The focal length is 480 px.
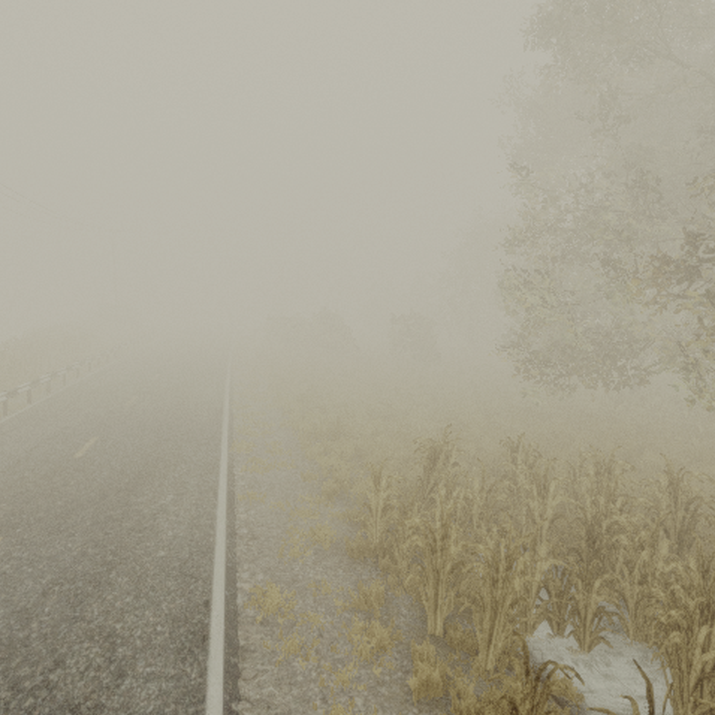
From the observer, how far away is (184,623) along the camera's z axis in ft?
20.3

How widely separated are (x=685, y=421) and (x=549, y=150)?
41.2 ft

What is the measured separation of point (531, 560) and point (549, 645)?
1.22 meters

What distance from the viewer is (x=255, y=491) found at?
35.6 feet

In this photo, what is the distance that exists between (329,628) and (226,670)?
1.50 metres

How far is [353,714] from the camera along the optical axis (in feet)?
17.4

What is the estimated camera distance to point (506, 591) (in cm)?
604

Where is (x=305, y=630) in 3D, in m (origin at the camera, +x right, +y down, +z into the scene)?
(-0.71, 3.55, 6.51)

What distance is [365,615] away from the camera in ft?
22.6

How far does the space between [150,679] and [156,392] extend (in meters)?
16.0

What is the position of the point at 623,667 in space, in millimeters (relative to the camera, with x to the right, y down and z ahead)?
(3357, 3952, 6786)

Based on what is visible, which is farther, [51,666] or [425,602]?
[425,602]

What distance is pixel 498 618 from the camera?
6066 millimetres

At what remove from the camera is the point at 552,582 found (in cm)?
687

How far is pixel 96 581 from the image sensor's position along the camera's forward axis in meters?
6.80

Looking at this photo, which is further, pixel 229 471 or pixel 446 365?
pixel 446 365

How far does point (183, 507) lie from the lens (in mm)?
9363

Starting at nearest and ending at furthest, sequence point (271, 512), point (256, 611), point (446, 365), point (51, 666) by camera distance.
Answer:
1. point (51, 666)
2. point (256, 611)
3. point (271, 512)
4. point (446, 365)

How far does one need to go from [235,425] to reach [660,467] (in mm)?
12212

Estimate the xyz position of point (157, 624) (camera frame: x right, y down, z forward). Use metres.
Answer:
(-2.55, 3.35, 6.09)

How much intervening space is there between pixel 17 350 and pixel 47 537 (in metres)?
21.7

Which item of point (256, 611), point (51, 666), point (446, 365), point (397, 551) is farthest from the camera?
point (446, 365)

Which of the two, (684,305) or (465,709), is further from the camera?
(684,305)
